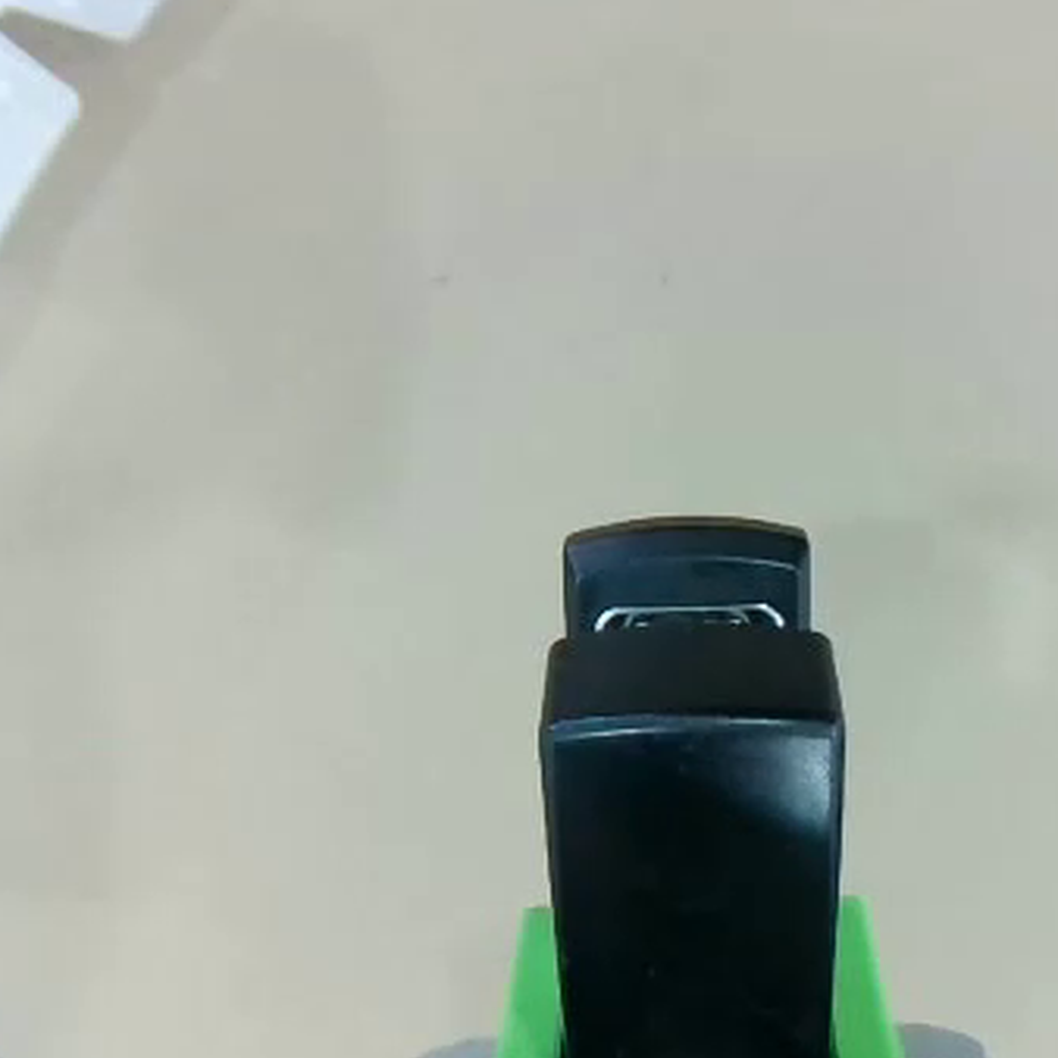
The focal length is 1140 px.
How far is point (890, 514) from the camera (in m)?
0.30
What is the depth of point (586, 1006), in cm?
11.3
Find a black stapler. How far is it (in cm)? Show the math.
Position in the image: (690, 821)
Endpoints: (551, 929), (835, 932)
Size in pixels = √((835 − 551)² + (932 − 929)²) = 284 px
Physical size ≈ 2.8 cm
Distance = focal length × physical size / size in pixels = 1140 × 2.8 / 284 = 11.2 cm
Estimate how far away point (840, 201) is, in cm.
28.2
